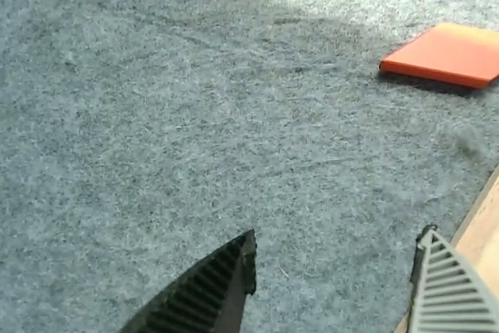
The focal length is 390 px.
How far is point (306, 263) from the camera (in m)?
0.171
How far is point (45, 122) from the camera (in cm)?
18.6
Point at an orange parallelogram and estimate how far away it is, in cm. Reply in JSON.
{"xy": [462, 53], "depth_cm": 17.7}
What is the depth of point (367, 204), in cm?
17.5
